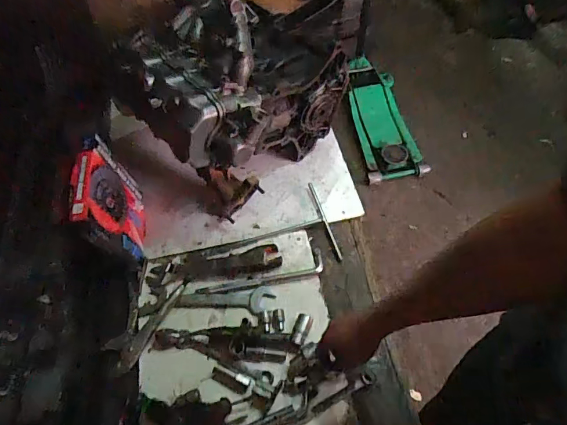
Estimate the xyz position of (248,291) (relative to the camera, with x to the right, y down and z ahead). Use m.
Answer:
(-0.069, 0.154, 0.807)

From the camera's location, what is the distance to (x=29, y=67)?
2.253 ft

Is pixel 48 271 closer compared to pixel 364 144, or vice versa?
pixel 48 271

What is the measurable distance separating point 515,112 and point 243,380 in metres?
2.027

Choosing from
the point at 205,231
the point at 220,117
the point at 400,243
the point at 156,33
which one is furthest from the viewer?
the point at 400,243

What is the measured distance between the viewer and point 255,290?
80.6cm

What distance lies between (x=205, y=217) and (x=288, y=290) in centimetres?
25.1

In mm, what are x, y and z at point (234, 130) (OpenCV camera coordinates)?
(-84, -140, 701)

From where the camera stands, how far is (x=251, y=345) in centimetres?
74.3

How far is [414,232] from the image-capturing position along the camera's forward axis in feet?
5.217

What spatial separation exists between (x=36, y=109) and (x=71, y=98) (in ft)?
0.200

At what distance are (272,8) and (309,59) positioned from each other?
25.2 centimetres

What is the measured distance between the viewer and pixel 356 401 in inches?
27.53

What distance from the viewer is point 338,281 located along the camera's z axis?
2.695 feet

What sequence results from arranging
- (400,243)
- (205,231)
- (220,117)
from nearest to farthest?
1. (220,117)
2. (205,231)
3. (400,243)

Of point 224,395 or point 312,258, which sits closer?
point 224,395

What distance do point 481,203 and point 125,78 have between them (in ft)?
4.715

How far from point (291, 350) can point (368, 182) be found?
1037 millimetres

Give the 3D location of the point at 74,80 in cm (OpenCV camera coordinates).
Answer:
(-37.1, -23.5, 72.5)

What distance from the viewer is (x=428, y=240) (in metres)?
1.570

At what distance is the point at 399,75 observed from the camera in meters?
2.063

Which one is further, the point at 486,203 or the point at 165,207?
the point at 486,203

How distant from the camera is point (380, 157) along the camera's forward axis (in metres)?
1.699
